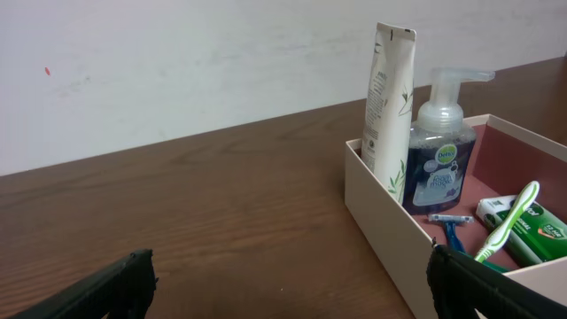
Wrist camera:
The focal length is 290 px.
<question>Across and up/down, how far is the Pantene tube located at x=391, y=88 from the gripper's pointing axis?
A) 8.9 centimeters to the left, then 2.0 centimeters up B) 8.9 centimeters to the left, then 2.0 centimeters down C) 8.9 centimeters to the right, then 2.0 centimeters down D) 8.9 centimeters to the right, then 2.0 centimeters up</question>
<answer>D</answer>
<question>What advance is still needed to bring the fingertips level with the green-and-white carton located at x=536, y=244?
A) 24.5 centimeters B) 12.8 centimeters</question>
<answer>B</answer>
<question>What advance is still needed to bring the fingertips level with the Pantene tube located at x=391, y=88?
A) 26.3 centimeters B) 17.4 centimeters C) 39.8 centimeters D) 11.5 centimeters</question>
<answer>B</answer>
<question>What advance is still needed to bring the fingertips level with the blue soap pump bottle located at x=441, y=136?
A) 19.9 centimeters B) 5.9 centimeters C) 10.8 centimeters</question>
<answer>A</answer>
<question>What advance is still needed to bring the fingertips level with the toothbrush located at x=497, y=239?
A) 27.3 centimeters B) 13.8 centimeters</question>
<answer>B</answer>
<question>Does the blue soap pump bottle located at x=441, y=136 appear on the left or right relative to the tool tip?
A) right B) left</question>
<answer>A</answer>
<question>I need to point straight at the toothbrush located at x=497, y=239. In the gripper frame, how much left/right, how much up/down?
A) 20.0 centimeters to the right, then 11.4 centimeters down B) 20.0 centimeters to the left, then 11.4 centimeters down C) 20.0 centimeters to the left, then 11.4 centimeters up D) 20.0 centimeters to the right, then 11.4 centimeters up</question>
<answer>A</answer>
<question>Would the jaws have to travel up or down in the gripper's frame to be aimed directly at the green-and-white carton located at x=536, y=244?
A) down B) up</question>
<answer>A</answer>
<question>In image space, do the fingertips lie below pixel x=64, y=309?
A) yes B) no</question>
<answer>B</answer>
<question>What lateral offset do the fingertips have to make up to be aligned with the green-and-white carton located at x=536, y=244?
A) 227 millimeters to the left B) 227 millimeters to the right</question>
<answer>B</answer>
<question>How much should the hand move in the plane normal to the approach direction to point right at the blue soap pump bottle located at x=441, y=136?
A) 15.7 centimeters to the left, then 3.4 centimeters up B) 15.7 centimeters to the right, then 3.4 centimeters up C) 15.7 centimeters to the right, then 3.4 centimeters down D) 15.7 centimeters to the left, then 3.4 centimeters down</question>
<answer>C</answer>
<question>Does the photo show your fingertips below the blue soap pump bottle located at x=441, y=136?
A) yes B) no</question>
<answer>A</answer>
